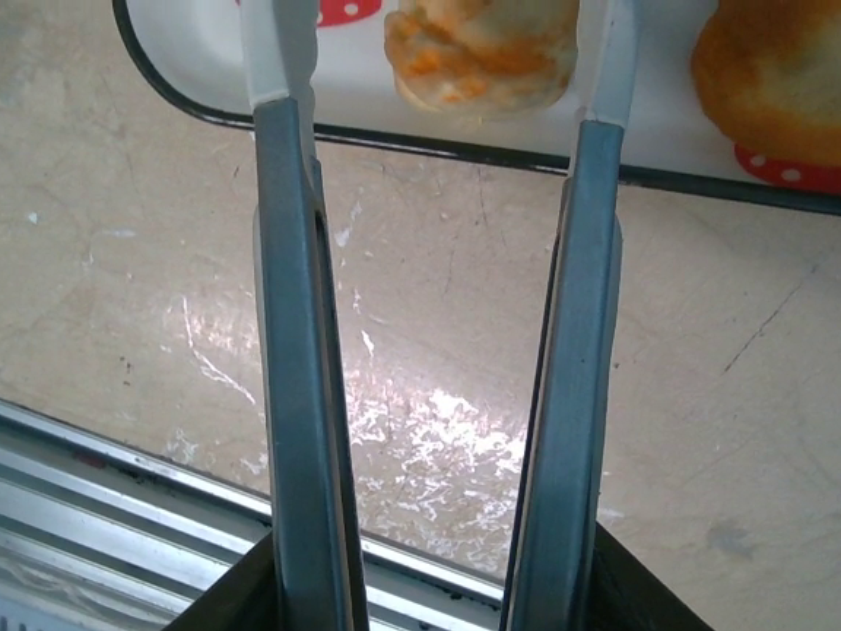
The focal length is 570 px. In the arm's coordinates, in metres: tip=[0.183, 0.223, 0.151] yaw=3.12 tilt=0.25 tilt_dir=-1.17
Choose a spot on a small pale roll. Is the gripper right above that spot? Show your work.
Small pale roll: at (479, 60)
Going straight down, the gripper lands at: (474, 336)
Error right in the image ≈ 0.003 m
Error up in the image ≈ 0.094 m
Image right, in the arm's axes = (cos(yaw), sin(yaw)) = (cos(3.12), sin(3.12)) = (-1.000, 0.022)
Image up, in the arm's axes = (-sin(yaw), cos(yaw)) = (-0.022, -1.000)
Move = error right * image right + error up * image up = 0.003 * (-1.000, 0.022) + 0.094 * (-0.022, -1.000) = (-0.005, -0.094) m
Target = tip + move = (0.183, 0.223) + (-0.005, -0.094) = (0.178, 0.129) m
Distance to move = sqrt((-0.005)^2 + (-0.094)^2) = 0.094 m
Lined up (within 0.02 m)? 0.094 >= 0.02, so no
